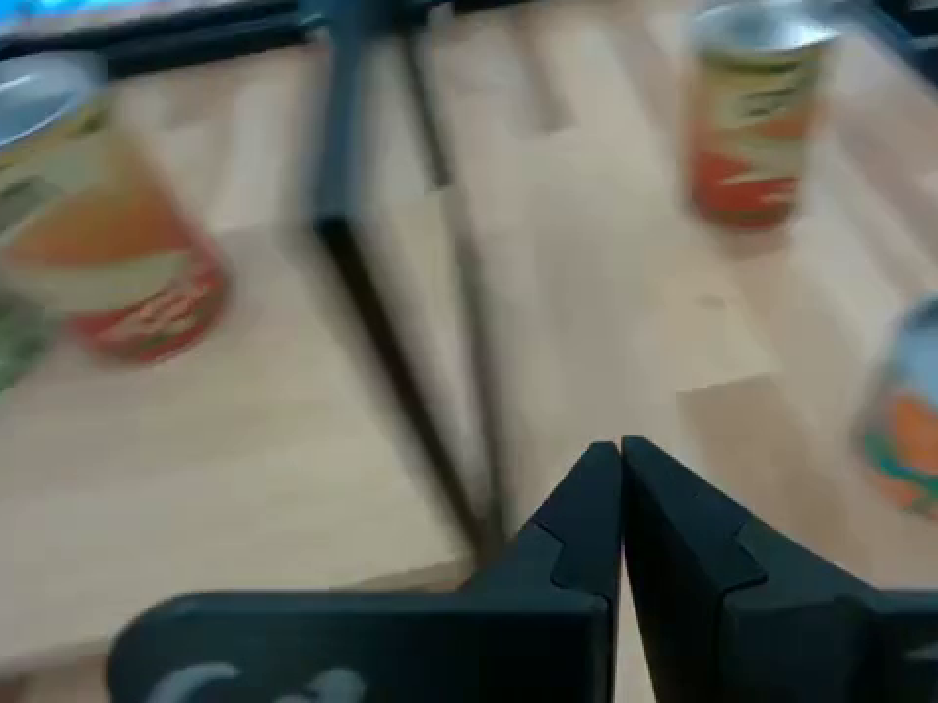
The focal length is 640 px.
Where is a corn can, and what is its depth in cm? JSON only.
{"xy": [761, 42], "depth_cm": 27.9}
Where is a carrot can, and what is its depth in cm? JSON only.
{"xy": [87, 239], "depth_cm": 22.4}
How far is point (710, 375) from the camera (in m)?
0.293
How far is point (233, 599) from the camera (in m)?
0.036
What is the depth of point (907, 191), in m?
0.356
